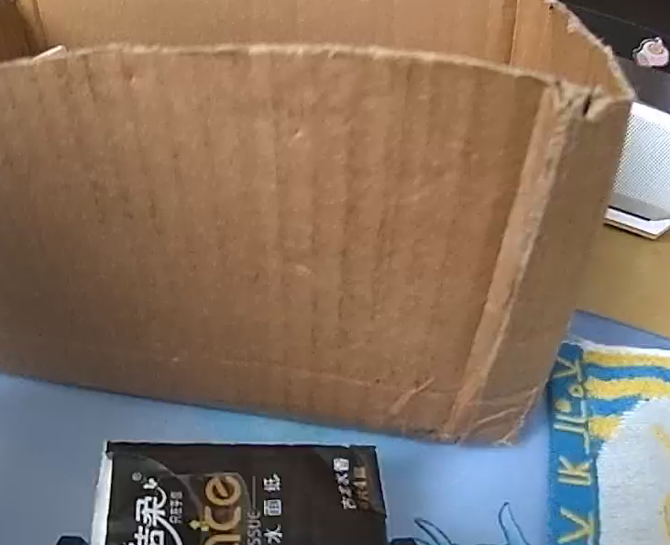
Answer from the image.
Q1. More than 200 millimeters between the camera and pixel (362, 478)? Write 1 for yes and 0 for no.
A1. 0

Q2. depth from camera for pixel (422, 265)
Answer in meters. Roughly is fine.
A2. It's roughly 0.11 meters from the lens.

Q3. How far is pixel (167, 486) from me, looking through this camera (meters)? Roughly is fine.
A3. Roughly 0.11 meters.

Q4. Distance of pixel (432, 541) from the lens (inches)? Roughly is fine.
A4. Around 5 inches.

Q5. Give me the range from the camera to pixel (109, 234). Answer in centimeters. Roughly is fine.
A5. Depth: 12 centimeters.

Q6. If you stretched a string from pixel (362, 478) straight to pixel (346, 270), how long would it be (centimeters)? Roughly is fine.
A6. ~4 centimeters

